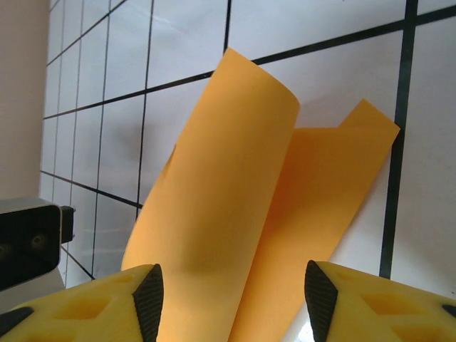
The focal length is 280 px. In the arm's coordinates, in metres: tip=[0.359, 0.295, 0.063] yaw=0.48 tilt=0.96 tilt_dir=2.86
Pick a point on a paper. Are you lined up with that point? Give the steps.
Paper: at (312, 202)
Spot straight below the gripper: (309, 259)
Error right in the picture ≈ 0.004 m
Error up in the picture ≈ 0.025 m
Picture right, in the arm's axes = (cos(yaw), sin(yaw)) = (cos(0.48), sin(0.48)) = (0.887, 0.462)
Picture up, in the arm's axes = (-sin(yaw), cos(yaw)) = (-0.462, 0.887)
Move = error right × picture right + error up × picture up = 0.004 × (0.887, 0.462) + 0.025 × (-0.462, 0.887) = (-0.008, 0.024) m
New position = tip + move = (0.359, 0.295) + (-0.008, 0.024) = (0.351, 0.319) m
Distance to move = √((-0.008)² + 0.024²) = 0.025 m
Lined up (within 0.02 m)? 0.025 ≥ 0.02, so no
